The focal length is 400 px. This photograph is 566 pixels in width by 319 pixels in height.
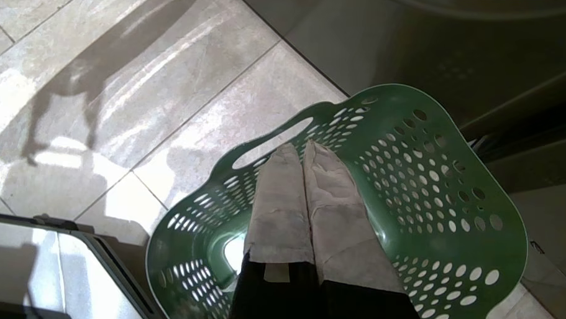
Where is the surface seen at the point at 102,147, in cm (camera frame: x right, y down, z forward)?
(-33.5, -2.2, 73.0)

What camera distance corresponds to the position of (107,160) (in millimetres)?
727

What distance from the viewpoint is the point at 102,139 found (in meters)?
0.733

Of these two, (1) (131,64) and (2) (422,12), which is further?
(1) (131,64)

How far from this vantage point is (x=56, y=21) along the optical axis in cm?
76.9

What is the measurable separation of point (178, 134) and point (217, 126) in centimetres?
7.3

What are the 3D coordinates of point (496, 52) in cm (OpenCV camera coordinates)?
(22.5, -11.2, 43.1)

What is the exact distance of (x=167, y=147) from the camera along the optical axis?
0.736 m

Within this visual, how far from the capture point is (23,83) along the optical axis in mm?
742

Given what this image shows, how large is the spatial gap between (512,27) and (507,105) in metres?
0.127

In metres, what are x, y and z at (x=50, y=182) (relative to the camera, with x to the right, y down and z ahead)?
(-0.426, 0.042, 0.714)

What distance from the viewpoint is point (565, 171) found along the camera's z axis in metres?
0.484

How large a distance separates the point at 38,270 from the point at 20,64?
0.481 meters

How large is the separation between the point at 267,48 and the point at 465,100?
398 millimetres

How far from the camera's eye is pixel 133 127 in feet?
2.429

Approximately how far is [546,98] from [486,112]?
0.078 metres

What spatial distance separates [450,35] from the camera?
0.444m

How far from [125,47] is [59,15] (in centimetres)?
14.6

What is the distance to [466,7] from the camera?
409 mm
